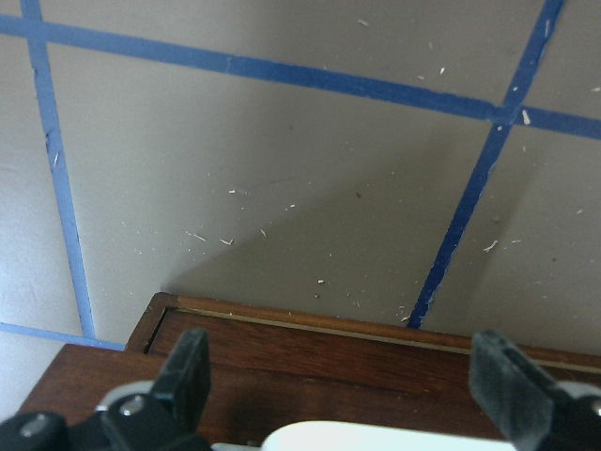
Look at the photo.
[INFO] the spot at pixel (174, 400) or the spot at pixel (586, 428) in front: spot at pixel (586, 428)
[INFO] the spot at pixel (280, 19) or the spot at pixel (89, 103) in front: spot at pixel (280, 19)
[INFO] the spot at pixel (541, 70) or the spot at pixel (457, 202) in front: spot at pixel (541, 70)
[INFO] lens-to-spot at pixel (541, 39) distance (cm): 20.0
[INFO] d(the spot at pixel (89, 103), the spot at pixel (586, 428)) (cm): 25.2
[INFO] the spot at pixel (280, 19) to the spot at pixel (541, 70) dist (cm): 12.5
